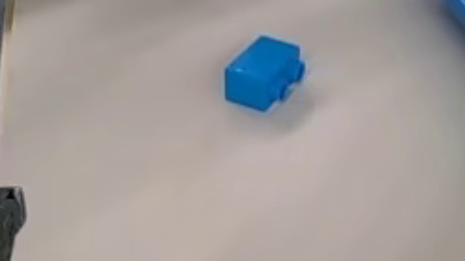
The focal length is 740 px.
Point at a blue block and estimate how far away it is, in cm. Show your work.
Position in the image: (269, 66)
Opposite edges: (236, 102), (292, 46)
Apparent size = √((292 - 236)² + (102 - 46)²) = 79 px
Real size ≈ 3.2 cm
Distance from the camera = focal length × real size / apparent size = 740 × 3.2 / 79 = 30.0 cm
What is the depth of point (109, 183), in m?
0.262
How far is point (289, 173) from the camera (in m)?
0.265
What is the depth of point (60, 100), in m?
0.301
